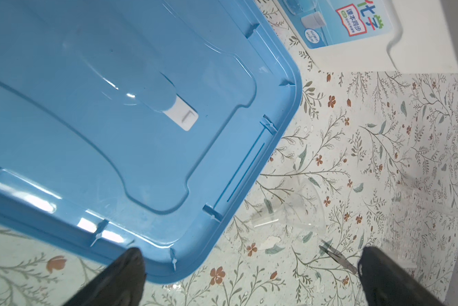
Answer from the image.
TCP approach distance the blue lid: 4.6 inches
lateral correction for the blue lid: left
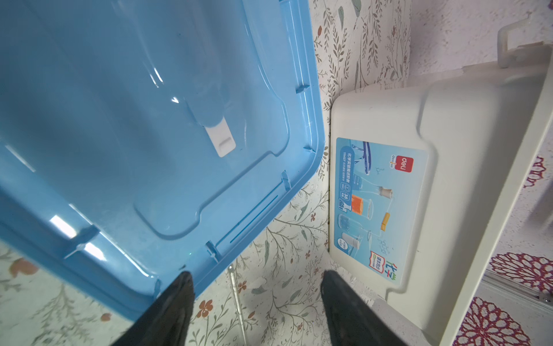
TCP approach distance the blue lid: 2.7 inches
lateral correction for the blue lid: left
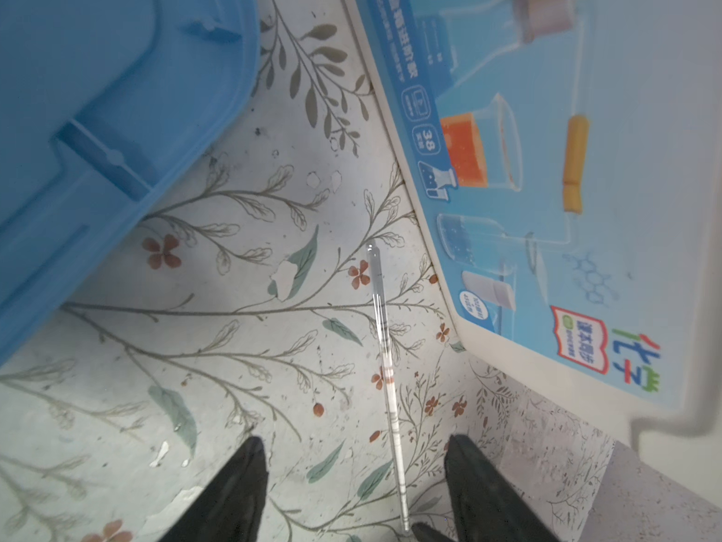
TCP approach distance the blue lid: 1.6 inches
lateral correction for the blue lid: left
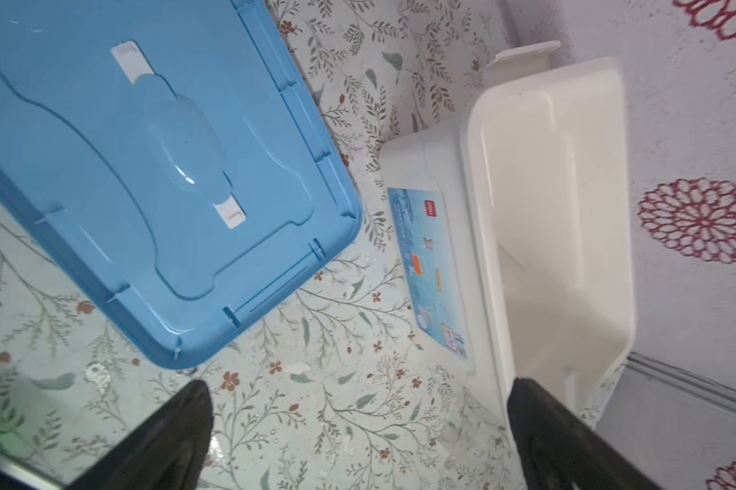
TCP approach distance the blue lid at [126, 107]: 8.5 inches
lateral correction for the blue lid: left
